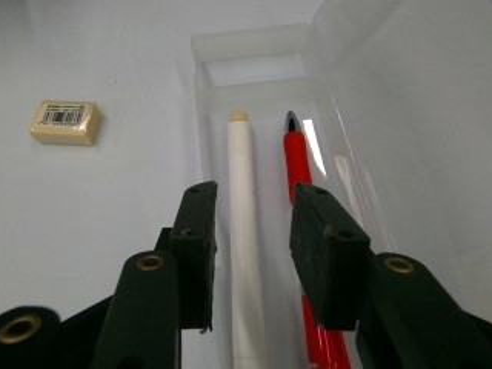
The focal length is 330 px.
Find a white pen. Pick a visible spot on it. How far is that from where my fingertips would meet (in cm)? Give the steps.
Where the fingertips would meet: at (247, 210), depth ≈ 11.2 cm
White pen: at (245, 223), depth ≈ 14.9 cm
Forward = object depth - fingertip depth = 14.9 - 11.2 = 3.7 cm
Right of the fingertips ≈ 0.2 cm
Down from the fingertips ≈ 0.9 cm
Distance = √(forward² + right² + down²) = √(3.7² + 0.2² + 0.9²) = 3.8 cm
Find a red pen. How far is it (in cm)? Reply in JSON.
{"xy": [295, 163], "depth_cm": 16.1}
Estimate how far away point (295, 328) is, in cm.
13.9
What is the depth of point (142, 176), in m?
0.176
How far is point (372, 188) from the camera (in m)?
0.165
